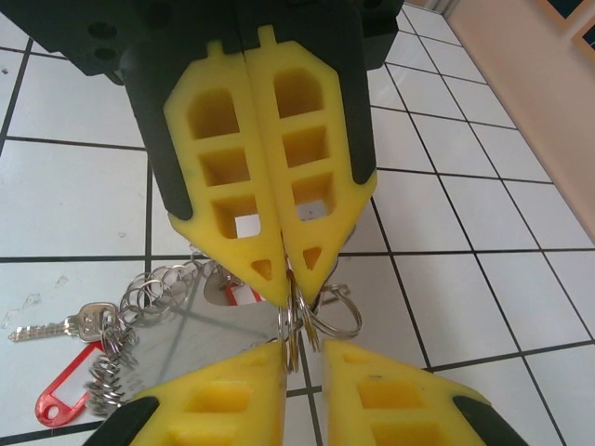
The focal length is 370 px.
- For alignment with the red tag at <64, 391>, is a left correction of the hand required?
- yes
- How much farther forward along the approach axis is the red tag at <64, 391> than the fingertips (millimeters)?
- ~68 millimeters
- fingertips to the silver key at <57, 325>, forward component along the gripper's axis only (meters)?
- ~0.10 meters
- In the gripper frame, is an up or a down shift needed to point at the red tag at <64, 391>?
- down
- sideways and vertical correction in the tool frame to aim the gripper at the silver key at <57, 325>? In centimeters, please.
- 14 centimeters to the left; 7 centimeters down
